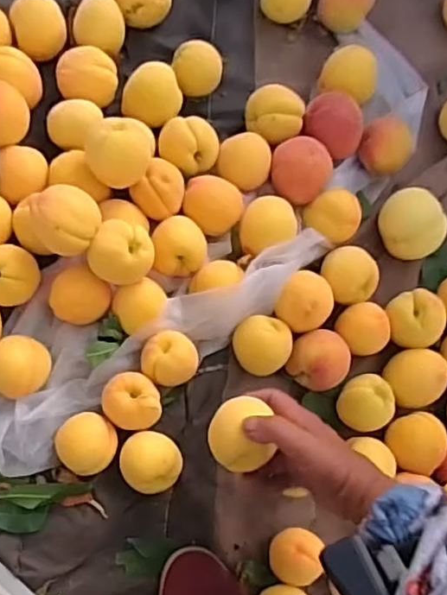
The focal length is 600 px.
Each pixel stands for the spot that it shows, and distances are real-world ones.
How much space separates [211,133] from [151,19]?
0.14 meters

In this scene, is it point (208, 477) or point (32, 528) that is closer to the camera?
point (32, 528)

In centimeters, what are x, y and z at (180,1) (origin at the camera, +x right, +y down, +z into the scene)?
(-5.2, -32.2, 72.6)

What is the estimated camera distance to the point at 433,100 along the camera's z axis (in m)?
0.77

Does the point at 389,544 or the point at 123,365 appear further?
the point at 123,365

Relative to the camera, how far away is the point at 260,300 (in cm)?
63.2

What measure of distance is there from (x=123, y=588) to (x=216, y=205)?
40.0 cm

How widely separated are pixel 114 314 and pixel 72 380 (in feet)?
0.26

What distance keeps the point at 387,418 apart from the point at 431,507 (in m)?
0.21

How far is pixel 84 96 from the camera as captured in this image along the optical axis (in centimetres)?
63.8

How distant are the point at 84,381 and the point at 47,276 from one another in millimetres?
112

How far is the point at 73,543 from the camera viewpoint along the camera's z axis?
54.2cm

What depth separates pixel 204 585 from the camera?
1.789 ft

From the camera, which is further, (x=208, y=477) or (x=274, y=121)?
(x=274, y=121)

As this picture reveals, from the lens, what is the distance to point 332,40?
30.07 inches

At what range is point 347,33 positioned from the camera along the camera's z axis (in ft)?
2.49

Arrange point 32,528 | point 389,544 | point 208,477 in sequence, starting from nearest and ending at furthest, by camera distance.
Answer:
point 389,544 → point 32,528 → point 208,477

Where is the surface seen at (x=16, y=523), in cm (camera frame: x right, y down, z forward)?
(-19.8, 21.7, 53.4)

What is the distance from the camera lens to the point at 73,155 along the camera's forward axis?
0.60m

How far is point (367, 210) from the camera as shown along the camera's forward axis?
694 millimetres

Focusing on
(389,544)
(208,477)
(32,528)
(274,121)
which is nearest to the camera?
(389,544)

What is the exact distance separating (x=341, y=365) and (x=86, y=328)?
262mm

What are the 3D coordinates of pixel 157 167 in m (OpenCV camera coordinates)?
(-0.066, -0.123, 0.609)
